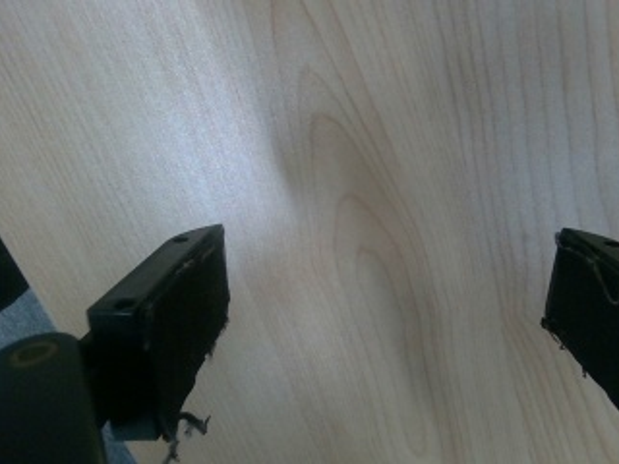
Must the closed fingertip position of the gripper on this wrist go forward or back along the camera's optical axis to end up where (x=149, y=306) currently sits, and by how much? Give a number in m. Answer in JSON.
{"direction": "back", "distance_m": 0.042}

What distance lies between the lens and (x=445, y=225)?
154mm

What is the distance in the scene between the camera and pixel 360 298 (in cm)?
16.5

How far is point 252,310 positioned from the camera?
169 mm

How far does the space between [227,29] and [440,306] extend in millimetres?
126

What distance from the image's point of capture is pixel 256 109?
0.476 ft

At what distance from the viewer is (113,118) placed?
149mm

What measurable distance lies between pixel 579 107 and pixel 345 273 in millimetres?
102

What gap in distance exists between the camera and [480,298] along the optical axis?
0.534ft

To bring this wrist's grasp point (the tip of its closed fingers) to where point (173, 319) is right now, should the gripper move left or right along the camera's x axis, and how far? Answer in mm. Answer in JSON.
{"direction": "left", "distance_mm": 43}

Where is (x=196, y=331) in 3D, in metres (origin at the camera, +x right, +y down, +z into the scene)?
(-0.023, 0.020, 0.087)

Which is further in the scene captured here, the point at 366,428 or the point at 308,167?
the point at 366,428

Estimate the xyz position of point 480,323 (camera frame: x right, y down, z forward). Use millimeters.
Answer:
(70, 38, 166)

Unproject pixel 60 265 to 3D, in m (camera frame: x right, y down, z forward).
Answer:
(-0.094, 0.013, 0.167)

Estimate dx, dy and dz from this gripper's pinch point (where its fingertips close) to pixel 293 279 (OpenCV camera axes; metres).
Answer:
(-0.025, 0.012, 0.053)

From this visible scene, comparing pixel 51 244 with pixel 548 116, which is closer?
pixel 548 116

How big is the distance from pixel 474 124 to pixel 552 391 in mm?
123

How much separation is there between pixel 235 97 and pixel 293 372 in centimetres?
11.1

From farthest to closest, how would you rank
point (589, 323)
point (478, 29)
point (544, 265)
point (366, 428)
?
point (366, 428)
point (544, 265)
point (478, 29)
point (589, 323)

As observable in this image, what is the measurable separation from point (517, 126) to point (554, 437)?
0.472ft

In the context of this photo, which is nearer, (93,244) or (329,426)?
(93,244)

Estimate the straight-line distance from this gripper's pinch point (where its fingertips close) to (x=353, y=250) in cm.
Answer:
4.8

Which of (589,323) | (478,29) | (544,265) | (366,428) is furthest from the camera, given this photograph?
(366,428)

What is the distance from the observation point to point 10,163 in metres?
0.156

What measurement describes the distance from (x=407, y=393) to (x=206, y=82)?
146 mm

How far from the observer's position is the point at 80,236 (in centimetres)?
16.3

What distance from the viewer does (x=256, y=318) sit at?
0.558 ft
